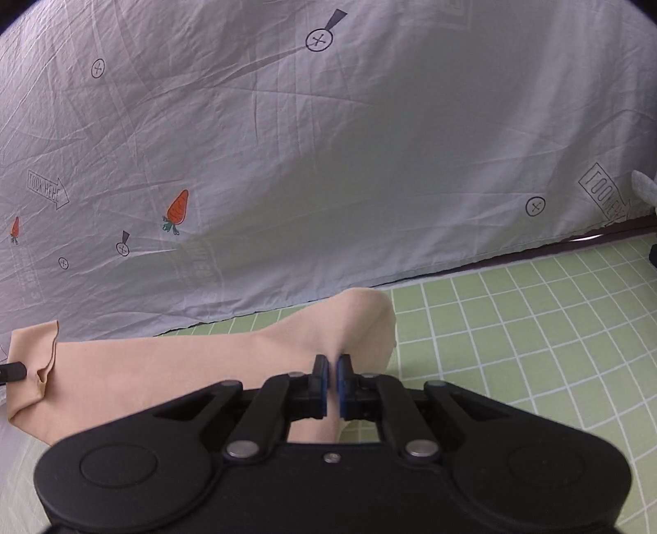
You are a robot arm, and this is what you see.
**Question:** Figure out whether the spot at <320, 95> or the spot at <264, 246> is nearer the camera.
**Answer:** the spot at <320, 95>

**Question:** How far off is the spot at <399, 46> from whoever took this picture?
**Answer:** 21.4 cm

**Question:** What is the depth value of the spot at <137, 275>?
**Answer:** 42.7 cm

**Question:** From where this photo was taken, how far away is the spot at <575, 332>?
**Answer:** 23.6 cm

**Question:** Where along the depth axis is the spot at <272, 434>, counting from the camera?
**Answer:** 6.1 cm

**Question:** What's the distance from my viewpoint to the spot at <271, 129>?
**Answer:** 28.4 cm

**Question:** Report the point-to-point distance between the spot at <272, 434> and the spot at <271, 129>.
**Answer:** 29.9 cm

